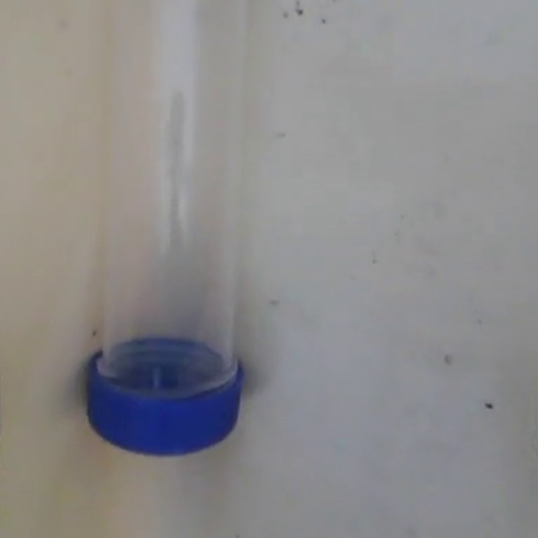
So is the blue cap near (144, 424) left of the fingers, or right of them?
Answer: Left.
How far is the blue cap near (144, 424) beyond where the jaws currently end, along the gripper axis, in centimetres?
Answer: About 1.5cm.
